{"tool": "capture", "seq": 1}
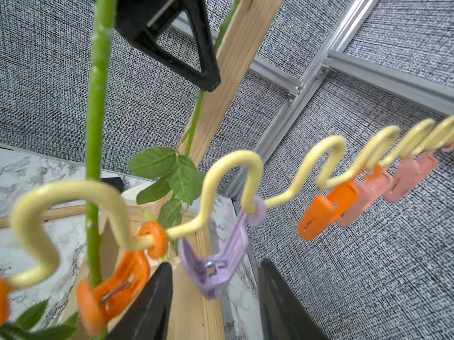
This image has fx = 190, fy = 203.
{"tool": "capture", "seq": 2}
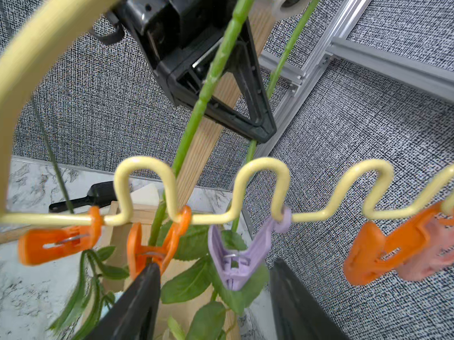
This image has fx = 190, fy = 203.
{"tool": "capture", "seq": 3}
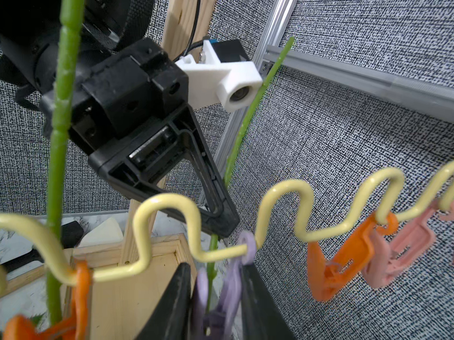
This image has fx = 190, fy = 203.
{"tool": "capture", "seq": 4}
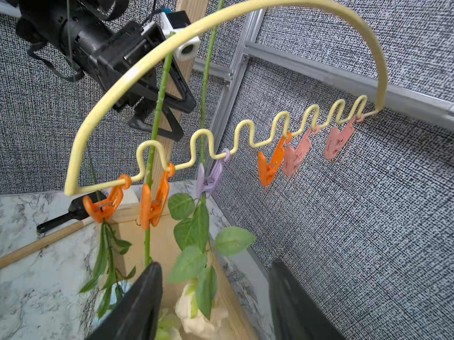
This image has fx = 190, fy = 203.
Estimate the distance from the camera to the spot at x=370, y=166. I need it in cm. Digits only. 38.1
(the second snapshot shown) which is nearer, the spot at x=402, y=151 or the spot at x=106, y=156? spot at x=402, y=151
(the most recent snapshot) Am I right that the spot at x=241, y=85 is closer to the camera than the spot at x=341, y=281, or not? no
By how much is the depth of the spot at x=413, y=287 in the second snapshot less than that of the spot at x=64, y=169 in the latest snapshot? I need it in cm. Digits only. 22.0
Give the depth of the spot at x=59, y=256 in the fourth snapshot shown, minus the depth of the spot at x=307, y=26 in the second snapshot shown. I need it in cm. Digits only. -6.0
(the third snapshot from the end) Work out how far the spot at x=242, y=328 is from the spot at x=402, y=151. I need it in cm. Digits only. 42.3
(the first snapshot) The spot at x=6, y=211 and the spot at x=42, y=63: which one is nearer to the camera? spot at x=6, y=211
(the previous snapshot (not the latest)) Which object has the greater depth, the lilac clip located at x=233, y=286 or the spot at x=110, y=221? spot at x=110, y=221
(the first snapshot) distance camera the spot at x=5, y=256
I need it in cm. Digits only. 28.4
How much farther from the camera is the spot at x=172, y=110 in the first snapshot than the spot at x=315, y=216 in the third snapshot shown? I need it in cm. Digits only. 9.9
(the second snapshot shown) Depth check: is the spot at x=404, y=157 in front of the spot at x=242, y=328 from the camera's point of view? yes
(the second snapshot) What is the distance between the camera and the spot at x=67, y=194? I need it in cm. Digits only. 38.3
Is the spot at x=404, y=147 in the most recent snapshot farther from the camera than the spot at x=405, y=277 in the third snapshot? yes
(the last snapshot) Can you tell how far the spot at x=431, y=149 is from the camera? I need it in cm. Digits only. 32.0
